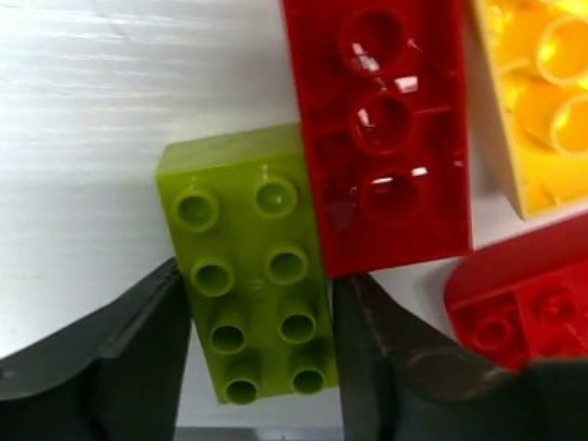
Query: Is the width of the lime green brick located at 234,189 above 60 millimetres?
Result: no
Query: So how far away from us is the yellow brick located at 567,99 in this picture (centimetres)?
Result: Roughly 11.2 centimetres from the viewpoint.
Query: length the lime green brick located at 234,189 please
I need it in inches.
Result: Best guess, 2.5 inches.
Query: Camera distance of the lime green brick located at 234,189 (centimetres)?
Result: Close to 12.2 centimetres.
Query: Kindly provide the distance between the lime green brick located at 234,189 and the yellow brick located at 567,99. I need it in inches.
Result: ~2.7 inches
